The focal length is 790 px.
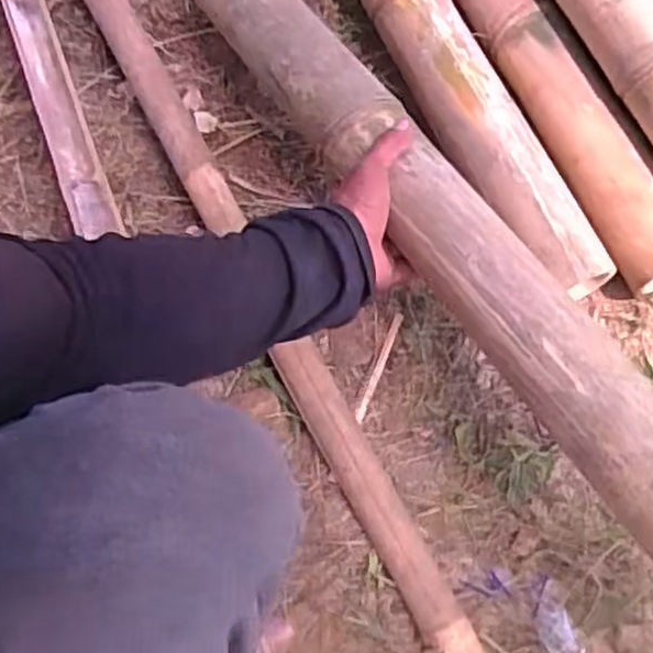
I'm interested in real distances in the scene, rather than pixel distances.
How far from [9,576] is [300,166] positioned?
22.57 inches

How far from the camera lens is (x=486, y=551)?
2.209ft

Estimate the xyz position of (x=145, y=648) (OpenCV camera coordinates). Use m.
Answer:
(-0.064, 0.117, 0.315)

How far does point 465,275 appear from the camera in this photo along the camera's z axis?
1.963 ft

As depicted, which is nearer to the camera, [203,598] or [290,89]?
[203,598]

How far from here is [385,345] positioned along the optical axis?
2.433 feet

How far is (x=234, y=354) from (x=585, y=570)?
36.8 centimetres

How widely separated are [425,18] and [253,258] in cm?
37.8

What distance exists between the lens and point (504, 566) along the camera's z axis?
0.667 m

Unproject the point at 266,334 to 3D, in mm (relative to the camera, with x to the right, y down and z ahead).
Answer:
(-36, 4, 530)

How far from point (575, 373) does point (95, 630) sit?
35.4 centimetres

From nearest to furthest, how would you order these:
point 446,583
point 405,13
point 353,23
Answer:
1. point 446,583
2. point 405,13
3. point 353,23

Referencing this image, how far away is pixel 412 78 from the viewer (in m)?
0.777

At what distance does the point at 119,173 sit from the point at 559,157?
0.441 meters

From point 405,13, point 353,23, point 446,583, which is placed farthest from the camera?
point 353,23

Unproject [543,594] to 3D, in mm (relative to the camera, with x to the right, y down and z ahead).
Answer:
(182, 220, 655)

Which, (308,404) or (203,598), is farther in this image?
(308,404)

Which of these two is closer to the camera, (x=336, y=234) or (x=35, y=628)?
(x=35, y=628)

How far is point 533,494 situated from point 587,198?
27.1cm

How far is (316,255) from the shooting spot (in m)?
0.562

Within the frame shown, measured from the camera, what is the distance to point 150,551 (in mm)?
308

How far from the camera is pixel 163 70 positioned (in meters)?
0.852

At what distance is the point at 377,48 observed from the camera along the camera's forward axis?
2.792ft
